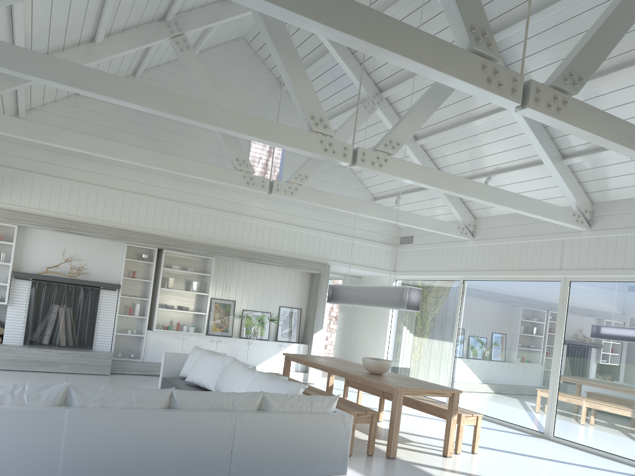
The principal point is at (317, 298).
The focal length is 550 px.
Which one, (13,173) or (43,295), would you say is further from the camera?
(43,295)

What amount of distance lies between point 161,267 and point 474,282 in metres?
5.55

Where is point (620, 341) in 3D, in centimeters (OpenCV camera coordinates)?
(402, 57, 726)

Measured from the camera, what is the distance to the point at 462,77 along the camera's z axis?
142 inches

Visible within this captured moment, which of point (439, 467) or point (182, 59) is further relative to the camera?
point (182, 59)

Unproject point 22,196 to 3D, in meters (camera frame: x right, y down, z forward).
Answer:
(-4.60, -1.59, 8.52)

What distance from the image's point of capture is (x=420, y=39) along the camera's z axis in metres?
3.44

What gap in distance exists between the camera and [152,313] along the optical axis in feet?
32.2

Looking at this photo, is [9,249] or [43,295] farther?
[43,295]

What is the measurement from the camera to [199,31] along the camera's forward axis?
8607 millimetres

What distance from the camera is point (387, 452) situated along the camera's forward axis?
5.79 metres

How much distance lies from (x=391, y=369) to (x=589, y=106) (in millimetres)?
8058

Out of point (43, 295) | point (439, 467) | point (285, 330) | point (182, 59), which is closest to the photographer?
point (439, 467)

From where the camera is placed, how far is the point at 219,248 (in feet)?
32.6

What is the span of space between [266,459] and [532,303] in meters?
5.76

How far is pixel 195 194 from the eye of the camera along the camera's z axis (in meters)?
9.78

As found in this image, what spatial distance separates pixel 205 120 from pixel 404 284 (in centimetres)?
724

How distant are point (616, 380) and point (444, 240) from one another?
425 centimetres

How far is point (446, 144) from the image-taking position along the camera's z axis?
885cm

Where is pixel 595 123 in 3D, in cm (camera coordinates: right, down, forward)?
(217, -136, 426)

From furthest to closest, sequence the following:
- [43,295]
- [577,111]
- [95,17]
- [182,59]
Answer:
[43,295]
[182,59]
[95,17]
[577,111]

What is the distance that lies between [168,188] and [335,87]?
134 inches

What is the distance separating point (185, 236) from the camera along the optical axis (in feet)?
31.8
